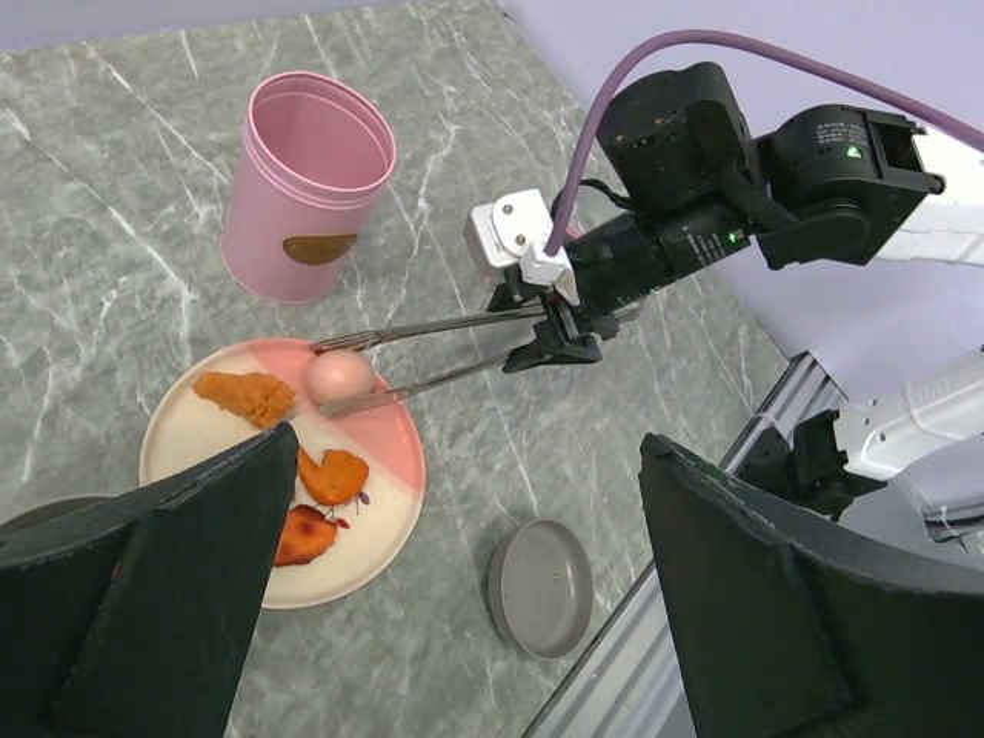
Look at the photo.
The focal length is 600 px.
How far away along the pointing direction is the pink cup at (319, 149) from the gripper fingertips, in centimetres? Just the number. 37.3
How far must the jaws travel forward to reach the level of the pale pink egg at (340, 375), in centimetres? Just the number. 22.1
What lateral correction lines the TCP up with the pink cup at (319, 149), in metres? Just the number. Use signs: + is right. -0.140
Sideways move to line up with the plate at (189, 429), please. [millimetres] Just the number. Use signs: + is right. -215
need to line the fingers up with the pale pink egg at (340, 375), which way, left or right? left
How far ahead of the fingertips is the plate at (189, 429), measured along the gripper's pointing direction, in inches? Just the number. 6.3
